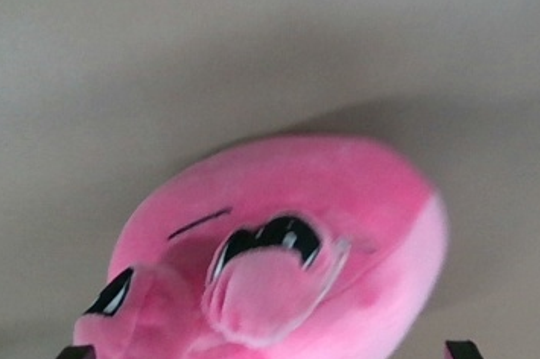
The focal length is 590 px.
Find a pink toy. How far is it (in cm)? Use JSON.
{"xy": [279, 266], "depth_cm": 22.0}
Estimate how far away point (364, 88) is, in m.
0.370
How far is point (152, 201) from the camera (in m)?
0.311
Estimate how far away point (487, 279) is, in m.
0.395
